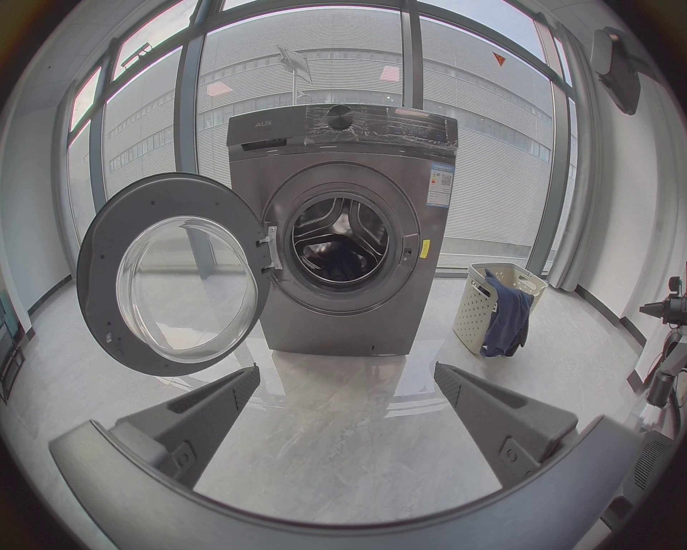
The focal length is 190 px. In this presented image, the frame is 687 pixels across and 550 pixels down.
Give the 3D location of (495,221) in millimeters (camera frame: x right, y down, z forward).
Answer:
(1241, -430, 1220)

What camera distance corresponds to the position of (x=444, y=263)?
1397 mm

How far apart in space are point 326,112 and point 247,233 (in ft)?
1.099

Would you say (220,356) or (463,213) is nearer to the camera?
(220,356)

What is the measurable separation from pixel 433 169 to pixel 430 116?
133mm

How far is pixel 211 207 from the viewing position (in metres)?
0.317

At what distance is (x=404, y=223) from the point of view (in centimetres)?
47.2

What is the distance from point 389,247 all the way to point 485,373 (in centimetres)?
69.0

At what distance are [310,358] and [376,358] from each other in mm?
272

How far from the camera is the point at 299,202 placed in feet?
1.487

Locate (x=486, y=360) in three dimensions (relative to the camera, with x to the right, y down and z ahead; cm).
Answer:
(64.6, 38.8, 66.6)

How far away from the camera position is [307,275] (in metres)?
0.601

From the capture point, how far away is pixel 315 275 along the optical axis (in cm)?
63.2

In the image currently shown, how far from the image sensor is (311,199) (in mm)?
446

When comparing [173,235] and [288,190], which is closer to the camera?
[173,235]

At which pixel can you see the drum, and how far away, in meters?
(339, 228), 0.763 meters

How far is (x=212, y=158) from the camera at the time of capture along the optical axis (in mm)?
997

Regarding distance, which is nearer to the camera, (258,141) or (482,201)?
(258,141)
